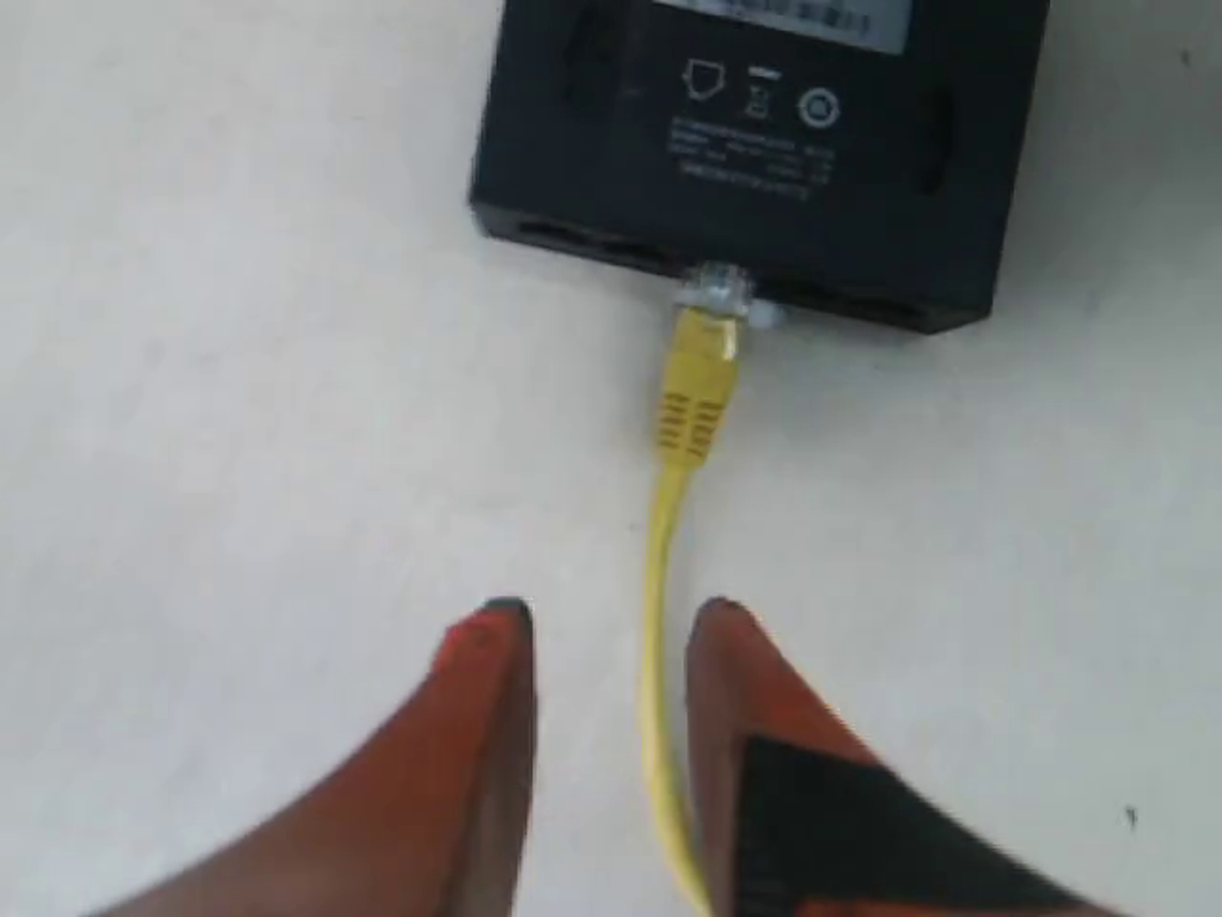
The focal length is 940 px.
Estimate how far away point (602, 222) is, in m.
0.149
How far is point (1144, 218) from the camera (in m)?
0.176
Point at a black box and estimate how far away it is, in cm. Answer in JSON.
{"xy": [821, 144], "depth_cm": 14.7}
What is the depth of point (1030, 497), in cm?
17.4
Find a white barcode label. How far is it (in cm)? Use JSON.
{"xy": [875, 33], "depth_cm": 14.8}
